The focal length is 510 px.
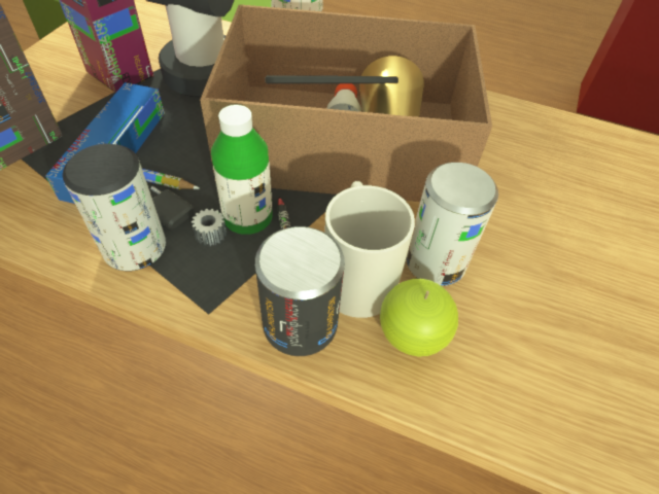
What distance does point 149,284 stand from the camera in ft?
1.71

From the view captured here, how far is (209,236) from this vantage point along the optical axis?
0.55 meters

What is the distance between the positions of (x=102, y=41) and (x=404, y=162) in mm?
422

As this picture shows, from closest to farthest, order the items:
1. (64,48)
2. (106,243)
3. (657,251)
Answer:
(106,243), (657,251), (64,48)

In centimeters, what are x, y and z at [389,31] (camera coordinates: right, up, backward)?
(7.7, 27.7, -64.9)

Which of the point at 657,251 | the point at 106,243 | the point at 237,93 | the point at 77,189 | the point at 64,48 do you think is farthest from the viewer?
the point at 64,48

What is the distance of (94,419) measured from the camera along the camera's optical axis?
1.31m

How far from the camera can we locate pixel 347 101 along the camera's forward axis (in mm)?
645

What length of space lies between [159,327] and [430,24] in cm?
48.7

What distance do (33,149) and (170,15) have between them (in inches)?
9.56

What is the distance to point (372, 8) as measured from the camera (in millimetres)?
2679

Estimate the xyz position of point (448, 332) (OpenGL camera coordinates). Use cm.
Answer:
(10.5, -7.6, -44.8)

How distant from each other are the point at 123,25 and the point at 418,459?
114.8 cm

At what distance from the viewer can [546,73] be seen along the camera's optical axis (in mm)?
2377

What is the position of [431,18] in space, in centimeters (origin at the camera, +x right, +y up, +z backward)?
(53.6, 119.8, -264.8)

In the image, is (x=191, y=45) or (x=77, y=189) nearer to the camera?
(x=77, y=189)

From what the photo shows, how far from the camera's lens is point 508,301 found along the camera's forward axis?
1.738 ft

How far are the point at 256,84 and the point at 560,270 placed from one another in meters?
0.47

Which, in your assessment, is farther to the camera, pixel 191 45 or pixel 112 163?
pixel 191 45

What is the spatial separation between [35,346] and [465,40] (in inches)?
54.27

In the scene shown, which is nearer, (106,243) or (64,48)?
(106,243)

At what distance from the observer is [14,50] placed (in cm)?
55.2

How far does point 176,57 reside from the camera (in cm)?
71.3
